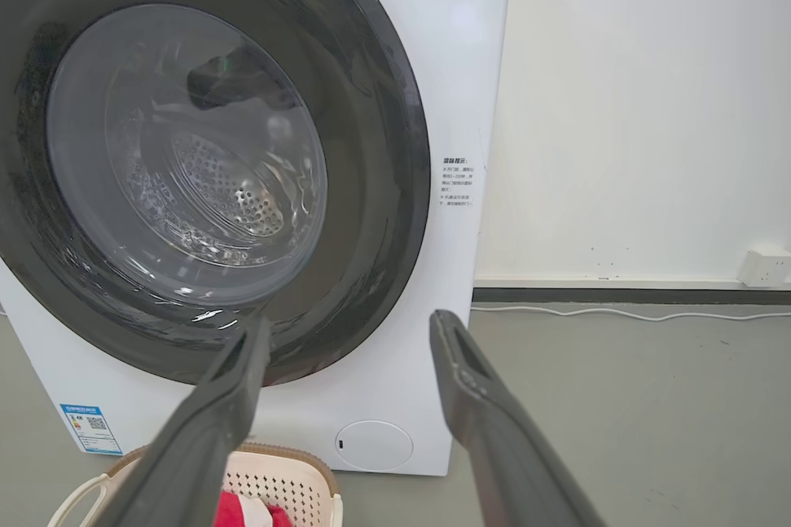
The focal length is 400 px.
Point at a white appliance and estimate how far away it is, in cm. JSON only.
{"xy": [338, 71], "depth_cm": 31.5}
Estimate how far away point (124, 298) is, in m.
0.461
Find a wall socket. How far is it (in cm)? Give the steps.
Location: (769, 261)
Edges: (758, 287), (775, 247)
Apparent size = sqrt((775 - 758)^2 + (287 - 247)^2) = 43 px
Actual size ≈ 9.2 cm
Depth = focal length * actual size / apparent size = 400 * 9.2 / 43 = 85.6 cm
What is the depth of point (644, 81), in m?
0.720
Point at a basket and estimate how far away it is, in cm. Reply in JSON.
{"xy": [276, 474], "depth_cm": 48.3}
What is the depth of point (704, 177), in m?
0.786
